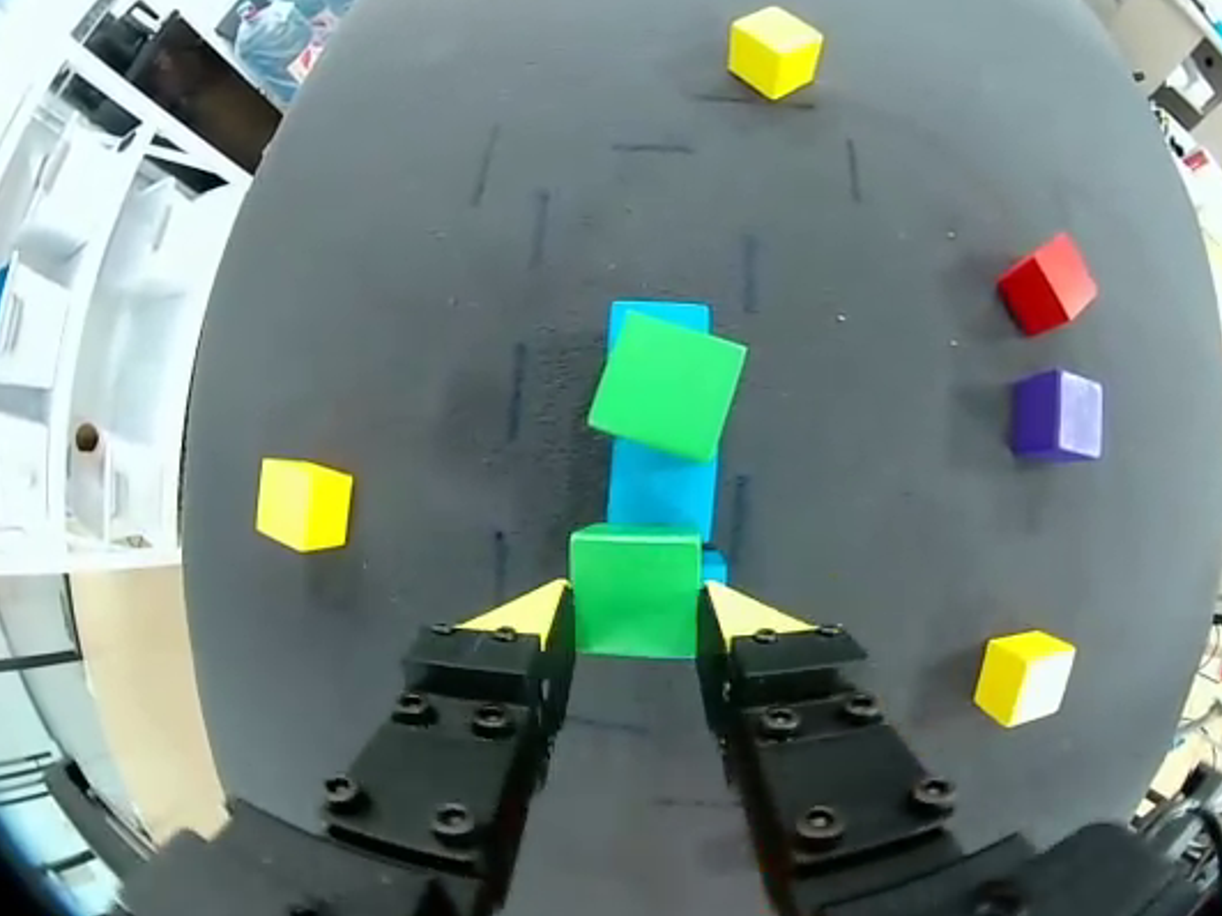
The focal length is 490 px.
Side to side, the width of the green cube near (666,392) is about 30 mm.
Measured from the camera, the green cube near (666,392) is 111 mm away.
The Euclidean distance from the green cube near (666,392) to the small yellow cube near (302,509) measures 142 mm.
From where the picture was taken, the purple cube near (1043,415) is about 135 mm away.
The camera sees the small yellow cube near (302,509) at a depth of 147 mm.
